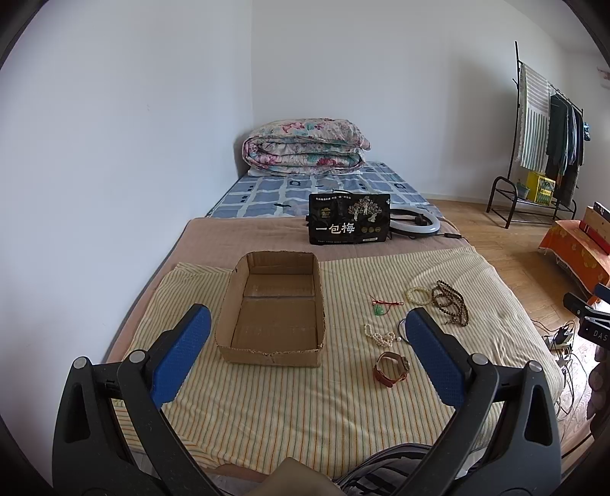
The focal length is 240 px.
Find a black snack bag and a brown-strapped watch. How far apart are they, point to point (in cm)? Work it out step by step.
Black snack bag: pixel (339, 218), depth ≈ 65.2 cm
Brown-strapped watch: pixel (403, 366), depth ≈ 32.6 cm
Gap in the image plane ≈ 27.9 cm
Depth gap = 65.2 − 32.6 = 32.6 cm
Straight-line distance = √(gap in the image plane² + depth gap²) = √(27.9² + 32.6²) = 42.9 cm
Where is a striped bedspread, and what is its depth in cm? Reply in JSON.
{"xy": [329, 416], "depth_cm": 27.6}
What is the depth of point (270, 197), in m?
1.045
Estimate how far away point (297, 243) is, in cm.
68.6
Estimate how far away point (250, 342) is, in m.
0.386
